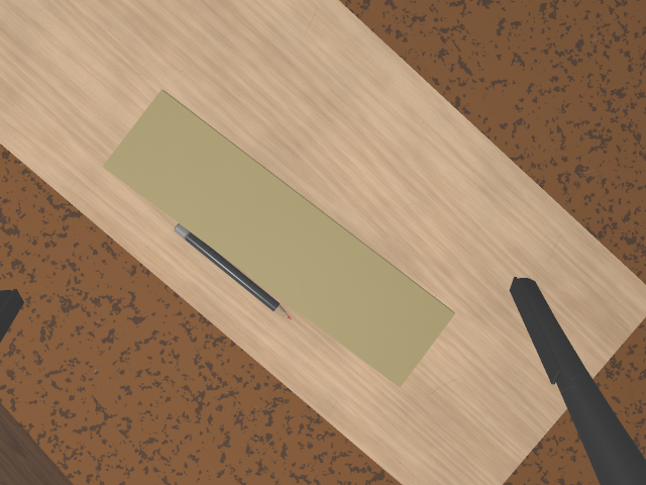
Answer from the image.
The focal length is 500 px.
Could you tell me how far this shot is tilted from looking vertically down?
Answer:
around 4°
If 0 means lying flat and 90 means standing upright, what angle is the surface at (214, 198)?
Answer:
around 0°
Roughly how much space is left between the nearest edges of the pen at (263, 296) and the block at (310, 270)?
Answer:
around 1.6 cm
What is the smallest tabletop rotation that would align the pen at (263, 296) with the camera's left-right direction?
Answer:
around 40°
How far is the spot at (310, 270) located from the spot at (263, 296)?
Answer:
around 13.6 cm
